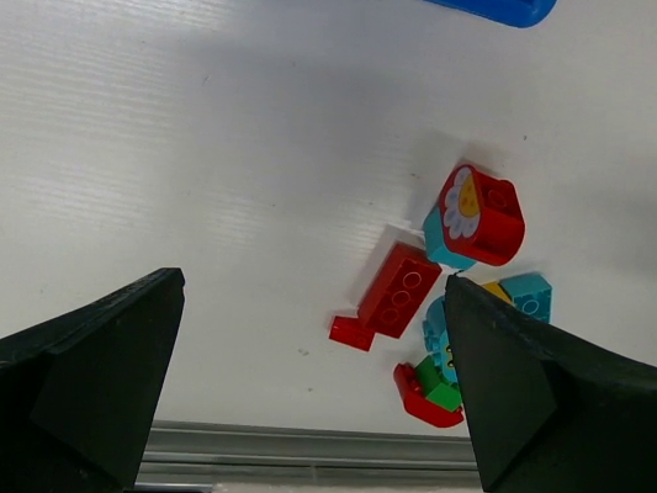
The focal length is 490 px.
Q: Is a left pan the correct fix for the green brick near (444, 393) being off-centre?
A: No.
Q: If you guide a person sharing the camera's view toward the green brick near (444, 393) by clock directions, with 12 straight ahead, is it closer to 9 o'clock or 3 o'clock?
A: 3 o'clock.
